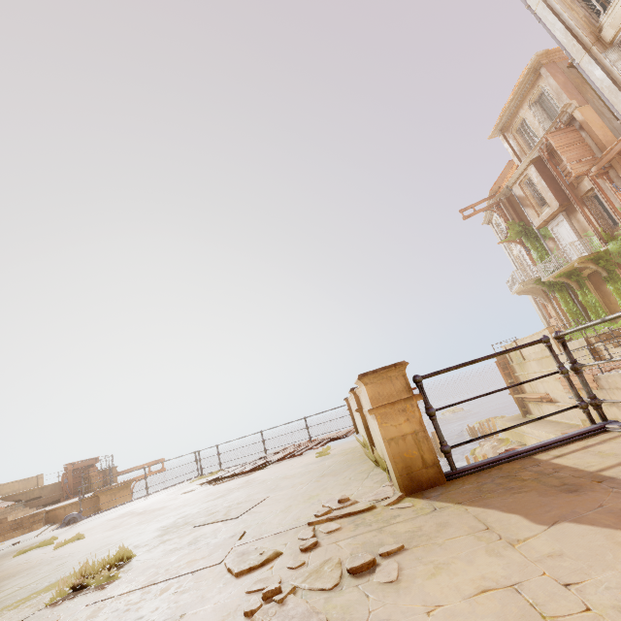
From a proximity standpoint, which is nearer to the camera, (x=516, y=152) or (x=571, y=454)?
(x=571, y=454)

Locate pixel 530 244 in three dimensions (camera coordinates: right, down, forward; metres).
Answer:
(17.49, -5.29, 24.70)

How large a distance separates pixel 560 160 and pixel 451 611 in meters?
27.6

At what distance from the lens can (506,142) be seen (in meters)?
24.1

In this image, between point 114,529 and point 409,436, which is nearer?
point 409,436

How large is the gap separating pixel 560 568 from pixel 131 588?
3.27 metres

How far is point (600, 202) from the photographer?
19.3 metres

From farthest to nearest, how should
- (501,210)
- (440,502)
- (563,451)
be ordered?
(501,210)
(563,451)
(440,502)

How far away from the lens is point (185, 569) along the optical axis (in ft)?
9.13

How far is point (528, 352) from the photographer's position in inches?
859

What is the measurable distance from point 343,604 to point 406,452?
1.61 metres

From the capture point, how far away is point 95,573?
3.39m

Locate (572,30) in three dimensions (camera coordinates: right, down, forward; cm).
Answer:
(1160, -1238, 1373)

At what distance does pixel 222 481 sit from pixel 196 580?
6.53m

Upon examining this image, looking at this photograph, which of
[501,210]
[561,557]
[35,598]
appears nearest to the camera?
[561,557]

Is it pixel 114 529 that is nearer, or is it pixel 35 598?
pixel 35 598

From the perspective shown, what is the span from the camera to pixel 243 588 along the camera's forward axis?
6.93 ft

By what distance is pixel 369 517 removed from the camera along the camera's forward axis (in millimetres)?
2672

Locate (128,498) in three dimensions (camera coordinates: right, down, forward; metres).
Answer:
(-8.33, 8.59, 14.21)

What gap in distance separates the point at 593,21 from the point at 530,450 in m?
19.5

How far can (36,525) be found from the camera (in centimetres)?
1212

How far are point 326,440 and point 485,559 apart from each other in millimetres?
9230

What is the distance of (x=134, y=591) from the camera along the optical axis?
8.72 feet
